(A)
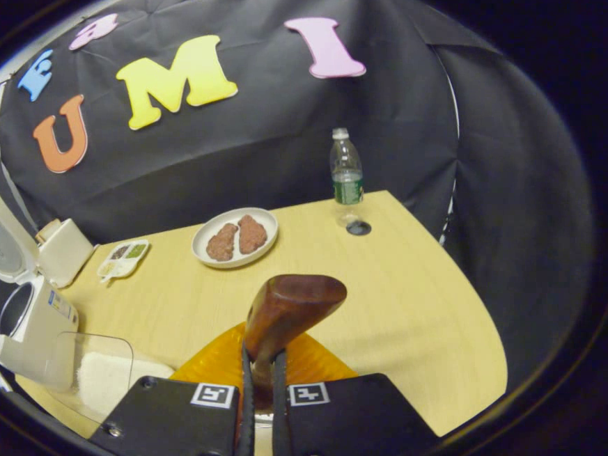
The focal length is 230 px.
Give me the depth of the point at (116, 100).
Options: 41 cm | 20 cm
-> 41 cm
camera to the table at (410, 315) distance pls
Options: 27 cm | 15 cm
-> 27 cm
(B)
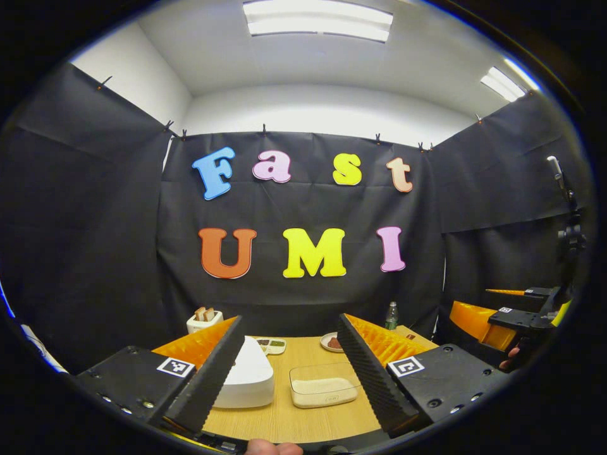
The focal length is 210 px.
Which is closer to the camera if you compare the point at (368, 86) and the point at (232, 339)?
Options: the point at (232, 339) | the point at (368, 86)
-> the point at (232, 339)
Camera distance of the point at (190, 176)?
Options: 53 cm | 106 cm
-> 106 cm
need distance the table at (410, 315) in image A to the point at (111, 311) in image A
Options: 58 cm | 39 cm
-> 58 cm
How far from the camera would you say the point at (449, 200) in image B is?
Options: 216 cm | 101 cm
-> 101 cm
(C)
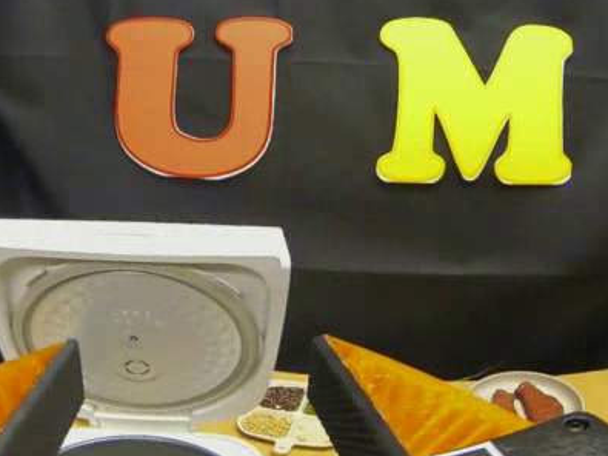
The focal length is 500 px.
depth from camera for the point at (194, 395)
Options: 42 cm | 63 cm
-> 42 cm
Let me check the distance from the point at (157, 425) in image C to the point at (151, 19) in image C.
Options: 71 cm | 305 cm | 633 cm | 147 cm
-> 71 cm
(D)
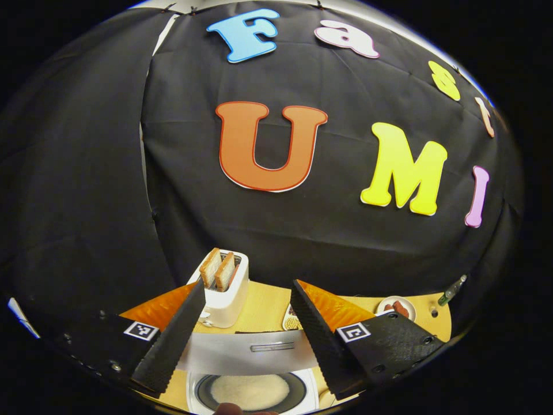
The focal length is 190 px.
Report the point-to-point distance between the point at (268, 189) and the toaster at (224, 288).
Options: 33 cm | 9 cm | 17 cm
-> 33 cm
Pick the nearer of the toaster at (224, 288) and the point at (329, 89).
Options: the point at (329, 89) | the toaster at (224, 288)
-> the toaster at (224, 288)
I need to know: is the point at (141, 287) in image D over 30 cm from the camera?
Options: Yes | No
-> Yes
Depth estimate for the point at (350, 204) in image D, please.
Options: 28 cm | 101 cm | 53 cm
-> 53 cm
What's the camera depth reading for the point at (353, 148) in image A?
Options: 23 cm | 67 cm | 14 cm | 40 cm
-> 40 cm
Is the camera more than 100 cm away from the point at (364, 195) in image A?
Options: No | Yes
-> No
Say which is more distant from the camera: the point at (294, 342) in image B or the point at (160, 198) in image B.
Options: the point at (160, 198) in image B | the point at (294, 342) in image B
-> the point at (160, 198) in image B
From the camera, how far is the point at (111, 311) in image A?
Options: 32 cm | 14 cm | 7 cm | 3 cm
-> 32 cm
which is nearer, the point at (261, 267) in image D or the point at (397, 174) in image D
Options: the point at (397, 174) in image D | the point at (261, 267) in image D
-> the point at (397, 174) in image D
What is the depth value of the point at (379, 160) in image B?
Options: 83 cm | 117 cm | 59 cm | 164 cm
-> 117 cm
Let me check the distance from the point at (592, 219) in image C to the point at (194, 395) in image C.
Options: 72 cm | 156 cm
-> 72 cm
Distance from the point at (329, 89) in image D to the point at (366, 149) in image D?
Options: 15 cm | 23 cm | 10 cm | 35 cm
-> 23 cm
